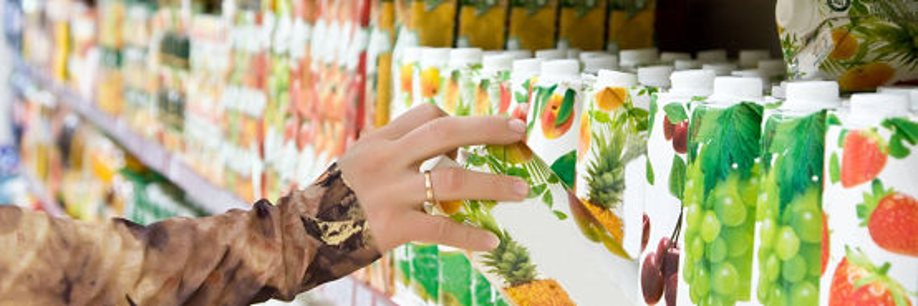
- What distance is the juice carton at [613, 157] from the camera at (metres)?
- around 1.56 metres
- The surface at [189, 263] or the white bottle cap at [877, 108]: which one is nearer the camera?
- the white bottle cap at [877, 108]
- Would you say the surface at [802, 15] sits under 0.7 metres away from the camera?
- no
